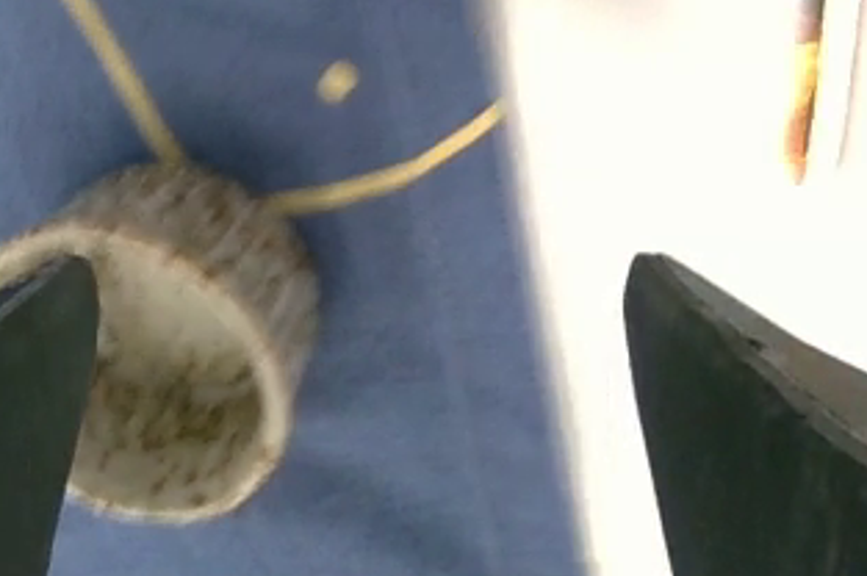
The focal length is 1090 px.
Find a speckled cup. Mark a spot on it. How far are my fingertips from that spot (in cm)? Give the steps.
Where the fingertips would meet: pixel (357, 276), depth: about 14.9 cm
Speckled cup: pixel (203, 272), depth: about 20.4 cm
Forward = object depth - fingertip depth = 20.4 - 14.9 = 5.5 cm
Right of the fingertips: about -3.0 cm
Down from the fingertips: about 0.7 cm
Total distance = sqrt(forward^2 + right^2 + down^2) = sqrt(5.5^2 + (-3.0)^2 + 0.7^2) = 6.3 cm
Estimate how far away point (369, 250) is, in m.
0.234
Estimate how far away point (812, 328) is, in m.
0.221
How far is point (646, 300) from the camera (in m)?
0.140
